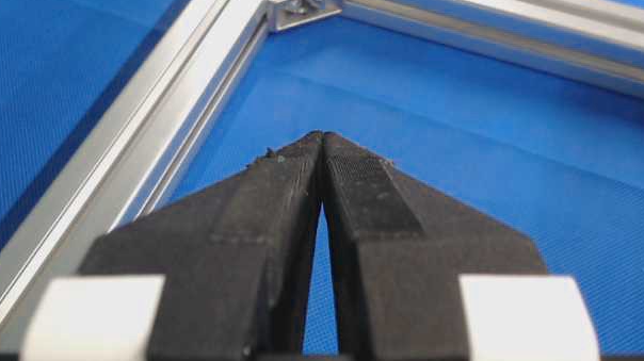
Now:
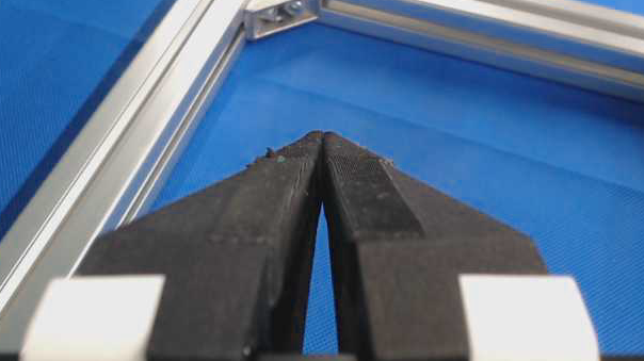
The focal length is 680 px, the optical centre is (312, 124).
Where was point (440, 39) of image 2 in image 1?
[466, 37]
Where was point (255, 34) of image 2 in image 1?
[277, 26]
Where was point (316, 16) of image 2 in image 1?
[340, 9]
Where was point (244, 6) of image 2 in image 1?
out of view
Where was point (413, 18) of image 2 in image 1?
[438, 14]
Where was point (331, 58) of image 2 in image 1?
[353, 52]
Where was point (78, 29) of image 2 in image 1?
[98, 16]
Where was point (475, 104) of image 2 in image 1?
[500, 104]
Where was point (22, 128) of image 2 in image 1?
[40, 115]
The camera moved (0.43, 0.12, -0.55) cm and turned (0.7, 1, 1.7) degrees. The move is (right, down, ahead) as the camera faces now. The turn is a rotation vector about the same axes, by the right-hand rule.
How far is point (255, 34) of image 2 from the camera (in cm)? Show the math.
Same point in image 1: (277, 26)
Lens distortion: small
Without the rotation = (277, 26) rotated by (-0.7, -1, -1.7) degrees = (262, 36)
Disparity in x = 262 - 255 = 7 px, too small to triangulate
Depth: about 31.8 cm
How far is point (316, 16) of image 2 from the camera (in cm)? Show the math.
Same point in image 1: (340, 9)
Lens distortion: small
Without the rotation = (340, 9) rotated by (-0.7, -1, -1.7) degrees = (325, 17)
Disparity in x = 325 - 316 = 9 px, too small to triangulate
Depth: about 33.2 cm
